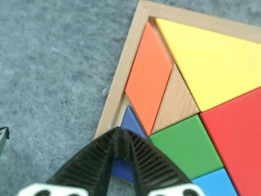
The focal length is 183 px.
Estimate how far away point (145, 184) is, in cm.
7.9
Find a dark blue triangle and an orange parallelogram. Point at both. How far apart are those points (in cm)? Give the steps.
Dark blue triangle: at (131, 120), depth ≈ 12.8 cm
Orange parallelogram: at (148, 78), depth ≈ 12.4 cm
Difference in the image plane ≈ 3.1 cm
Depth difference = 12.8 − 12.4 = 0.4 cm
Distance = √(difference in the image plane² + depth difference²) = √(3.1² + 0.4²) = 3.1 cm
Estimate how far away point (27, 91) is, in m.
0.155
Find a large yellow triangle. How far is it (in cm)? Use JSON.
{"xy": [208, 69], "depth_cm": 11.4}
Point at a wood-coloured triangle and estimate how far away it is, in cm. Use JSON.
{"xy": [175, 102], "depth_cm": 12.0}
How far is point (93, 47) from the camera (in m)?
0.142
